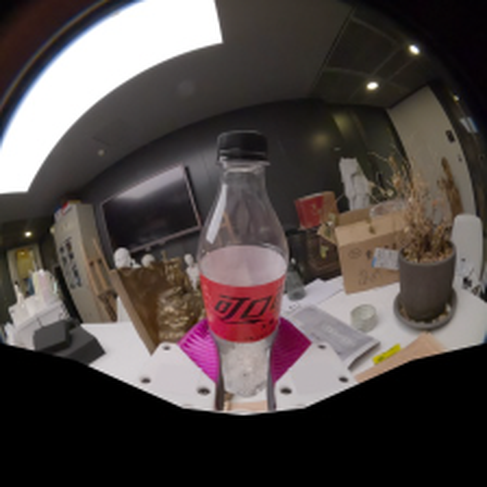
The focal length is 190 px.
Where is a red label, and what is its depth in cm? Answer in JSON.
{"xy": [233, 314], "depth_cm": 9.2}
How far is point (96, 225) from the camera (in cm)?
240.4
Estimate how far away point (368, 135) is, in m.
2.39
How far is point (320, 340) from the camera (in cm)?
47.0
